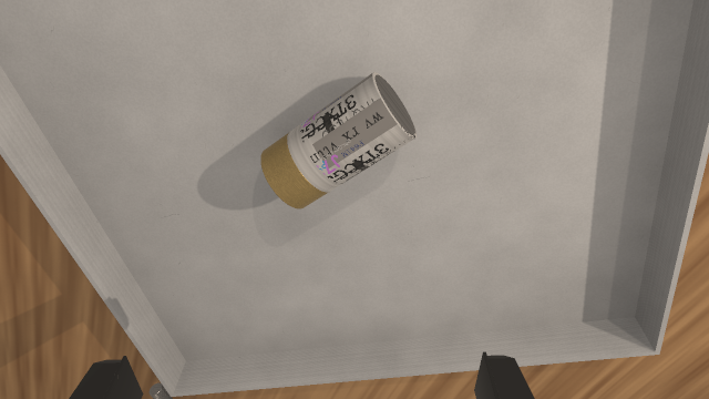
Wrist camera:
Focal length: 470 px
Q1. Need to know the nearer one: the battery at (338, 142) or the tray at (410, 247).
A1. the battery

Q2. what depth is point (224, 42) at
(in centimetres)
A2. 16.1 cm

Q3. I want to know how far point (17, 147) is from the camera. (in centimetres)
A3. 17.2 cm

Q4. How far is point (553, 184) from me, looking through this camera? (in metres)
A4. 0.188 m

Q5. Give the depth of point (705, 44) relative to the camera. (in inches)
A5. 5.7 in

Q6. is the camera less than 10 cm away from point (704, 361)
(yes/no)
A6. no

